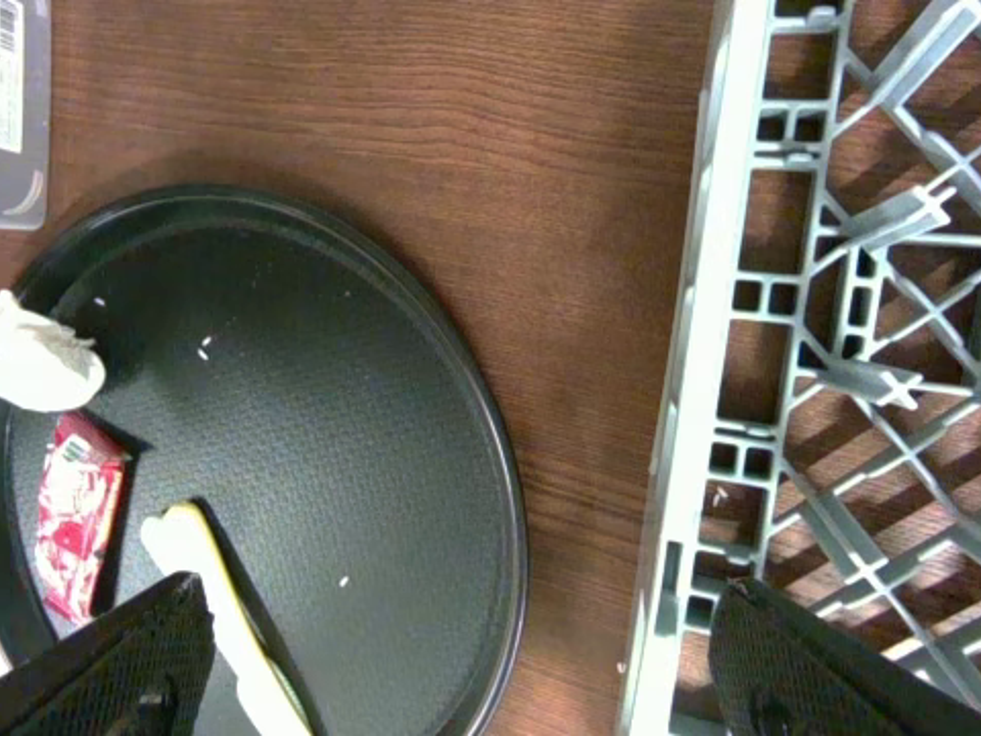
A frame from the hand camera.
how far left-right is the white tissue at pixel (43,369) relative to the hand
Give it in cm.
left by 22.9 cm
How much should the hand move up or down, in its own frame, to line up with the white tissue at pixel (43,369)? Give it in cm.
down by 7.9 cm
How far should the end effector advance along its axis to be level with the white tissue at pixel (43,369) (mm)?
~252 mm
